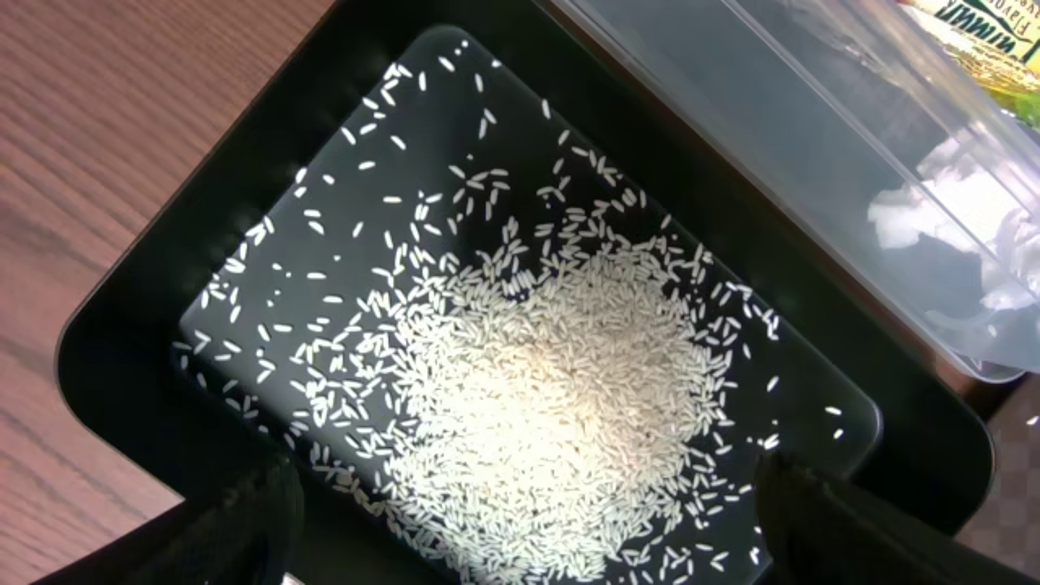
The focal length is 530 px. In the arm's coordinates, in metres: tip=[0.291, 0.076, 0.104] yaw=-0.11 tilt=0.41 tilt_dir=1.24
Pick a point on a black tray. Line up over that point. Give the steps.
Black tray: at (147, 374)
Going straight down, the gripper lands at: (494, 365)
Gap right in the image ~ -0.129 m
Gap up in the image ~ -0.003 m
Image right, in the arm's axes = (cos(yaw), sin(yaw)) = (cos(-0.11), sin(-0.11)) = (0.994, -0.110)
Image up, in the arm's axes = (-sin(yaw), cos(yaw)) = (0.110, 0.994)
Move = gap right * image right + gap up * image up = -0.129 * (0.994, -0.110) + (-0.003) * (0.110, 0.994) = (-0.129, 0.011) m
Goal = tip + move = (0.291, 0.076) + (-0.129, 0.011) = (0.162, 0.087) m
Length of the move = sqrt((-0.129)**2 + 0.011**2) = 0.129 m
Lined up before moving (within 0.02 m)? 0.129 >= 0.02, so no
